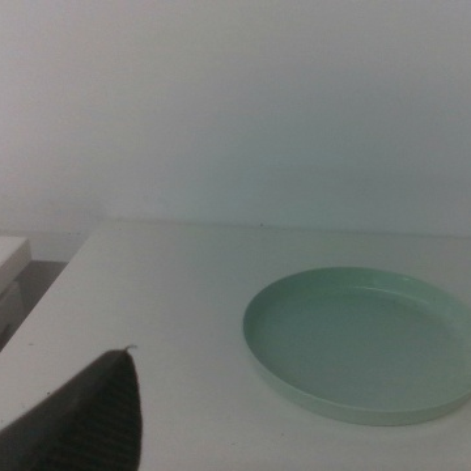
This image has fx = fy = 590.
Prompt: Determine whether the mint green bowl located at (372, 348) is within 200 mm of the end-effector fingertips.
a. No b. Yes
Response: a

